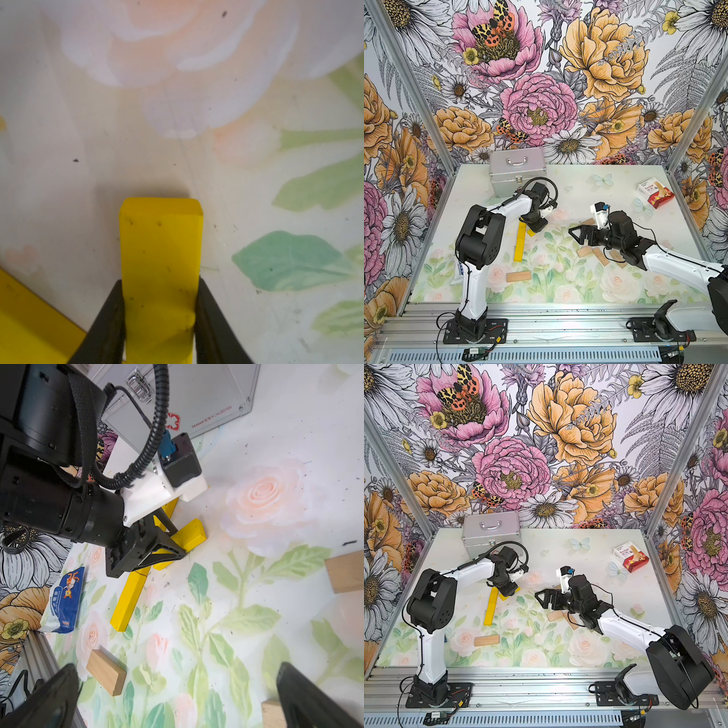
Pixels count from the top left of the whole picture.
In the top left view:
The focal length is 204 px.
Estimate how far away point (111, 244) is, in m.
0.10
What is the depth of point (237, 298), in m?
0.10
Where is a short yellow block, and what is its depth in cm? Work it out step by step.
Location: (160, 246)
Endpoints: (121, 280), (198, 280)
Size in pixels = 198 - 121 = 77 px
Actual size ≈ 3.0 cm
Distance from the camera = focal length · actual size / size in pixels = 204 · 3.0 / 77 = 7.9 cm
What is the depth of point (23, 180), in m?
0.09
